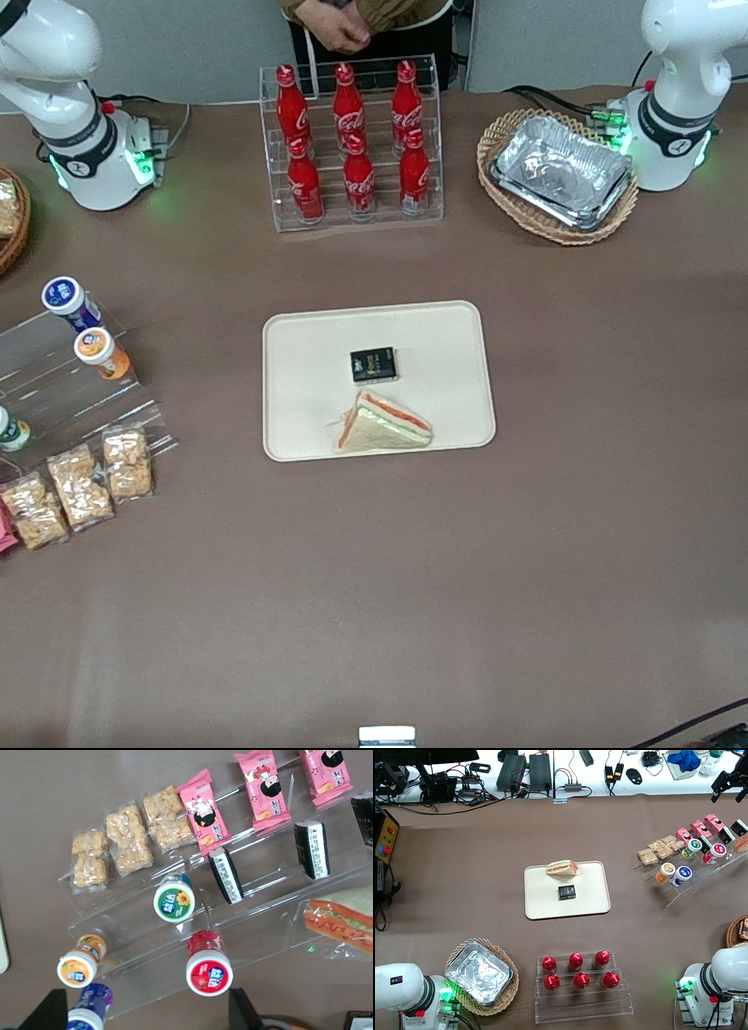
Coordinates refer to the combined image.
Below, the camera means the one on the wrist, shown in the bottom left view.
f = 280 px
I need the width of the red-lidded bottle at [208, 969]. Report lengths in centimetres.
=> roughly 5.1 cm
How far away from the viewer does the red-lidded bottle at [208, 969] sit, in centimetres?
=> Looks like 32.5 cm.
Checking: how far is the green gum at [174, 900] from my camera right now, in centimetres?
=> Around 37.0 cm.
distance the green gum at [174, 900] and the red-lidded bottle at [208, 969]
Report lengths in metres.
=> approx 0.100 m
